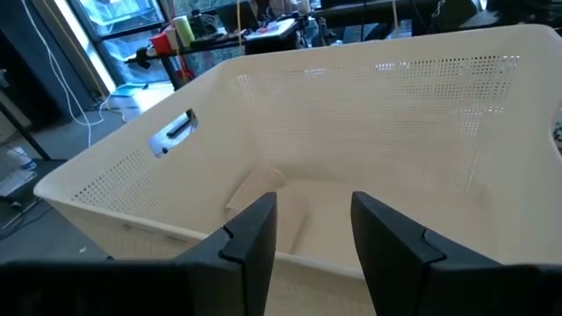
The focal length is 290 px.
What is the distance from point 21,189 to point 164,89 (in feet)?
6.690

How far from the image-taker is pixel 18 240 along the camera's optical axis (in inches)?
77.13

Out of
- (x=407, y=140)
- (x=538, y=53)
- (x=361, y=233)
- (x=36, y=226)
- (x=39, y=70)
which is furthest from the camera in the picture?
(x=39, y=70)

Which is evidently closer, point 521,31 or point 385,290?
point 385,290

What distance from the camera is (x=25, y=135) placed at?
259.4cm

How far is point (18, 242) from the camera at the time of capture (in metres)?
1.928

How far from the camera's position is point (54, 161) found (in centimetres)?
257.8

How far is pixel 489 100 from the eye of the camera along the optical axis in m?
0.310

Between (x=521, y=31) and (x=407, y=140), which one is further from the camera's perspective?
(x=407, y=140)

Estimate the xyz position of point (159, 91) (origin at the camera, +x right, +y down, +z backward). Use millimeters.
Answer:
(-1706, -947, -3890)

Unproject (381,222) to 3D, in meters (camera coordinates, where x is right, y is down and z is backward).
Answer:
(0.027, 0.017, -0.078)

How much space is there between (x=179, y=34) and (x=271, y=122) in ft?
7.025

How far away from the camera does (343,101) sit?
0.379 meters

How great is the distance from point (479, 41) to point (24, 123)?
4.642 meters

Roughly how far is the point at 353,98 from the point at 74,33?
14.794 ft

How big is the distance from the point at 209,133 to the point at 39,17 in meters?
4.410

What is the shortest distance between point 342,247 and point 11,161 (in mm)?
3445

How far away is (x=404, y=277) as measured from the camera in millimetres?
64

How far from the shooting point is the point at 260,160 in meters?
0.489

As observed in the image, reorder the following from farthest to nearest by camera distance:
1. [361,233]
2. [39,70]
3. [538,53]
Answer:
[39,70] → [538,53] → [361,233]

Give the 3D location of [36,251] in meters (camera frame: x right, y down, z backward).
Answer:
(-1.591, 0.586, -1.810)

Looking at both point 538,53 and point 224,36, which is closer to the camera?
point 538,53

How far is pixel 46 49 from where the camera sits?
134.43 inches
